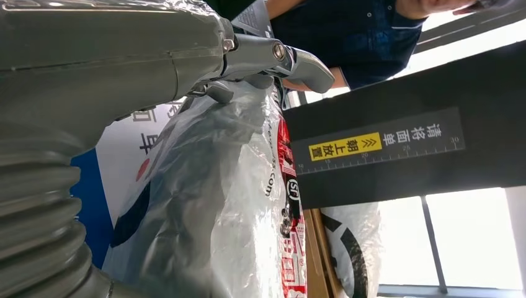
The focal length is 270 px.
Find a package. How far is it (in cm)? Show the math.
Position in the image: (351, 221)
Edge pixels: (331, 254), (381, 249)
Size in pixels = sqrt((381 - 331)^2 + (254 - 249)^2) = 50 px
Actual size: about 7.7 cm
Distance = focal length * actual size / size in pixels = 270 * 7.7 / 50 = 41.6 cm
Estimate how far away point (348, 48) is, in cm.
83.7
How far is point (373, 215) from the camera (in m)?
0.413
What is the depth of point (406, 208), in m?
2.275
